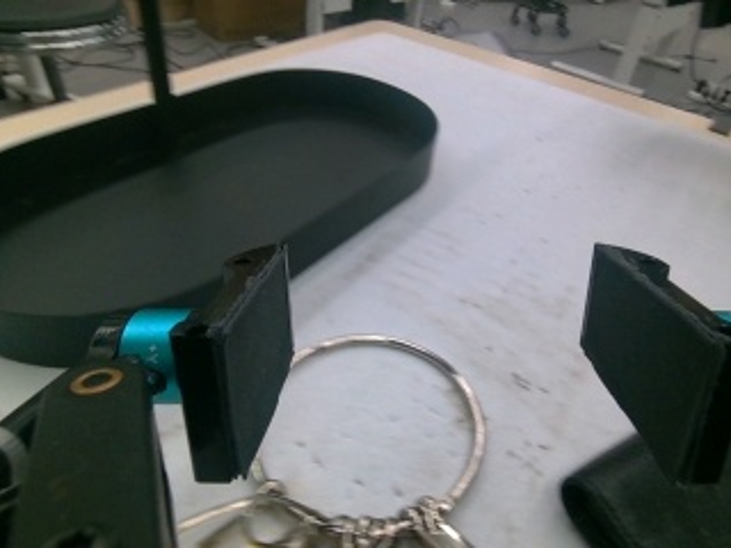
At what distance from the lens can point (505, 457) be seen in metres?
0.183

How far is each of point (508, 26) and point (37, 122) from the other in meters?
3.316

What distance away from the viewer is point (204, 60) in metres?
2.219

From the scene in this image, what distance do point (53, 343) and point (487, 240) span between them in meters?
0.215

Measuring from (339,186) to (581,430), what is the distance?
0.200 meters

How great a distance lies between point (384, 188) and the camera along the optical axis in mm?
280

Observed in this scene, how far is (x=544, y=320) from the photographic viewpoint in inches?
9.44

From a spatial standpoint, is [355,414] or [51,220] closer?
[355,414]

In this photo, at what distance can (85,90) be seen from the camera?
73.98 inches

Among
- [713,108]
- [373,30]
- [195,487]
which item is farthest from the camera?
[713,108]

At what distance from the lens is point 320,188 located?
0.315 metres

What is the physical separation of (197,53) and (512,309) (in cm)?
241.8

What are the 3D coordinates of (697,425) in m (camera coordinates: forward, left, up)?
(0.071, -0.050, -0.023)

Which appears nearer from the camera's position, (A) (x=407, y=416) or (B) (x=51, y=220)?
(A) (x=407, y=416)

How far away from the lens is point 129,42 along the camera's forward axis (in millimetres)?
2303

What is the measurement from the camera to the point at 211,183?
12.17 inches

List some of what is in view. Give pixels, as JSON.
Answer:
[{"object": "key ring", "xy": [384, 425]}]

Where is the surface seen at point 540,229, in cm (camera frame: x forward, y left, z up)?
(29.9, -10.8, 2.7)
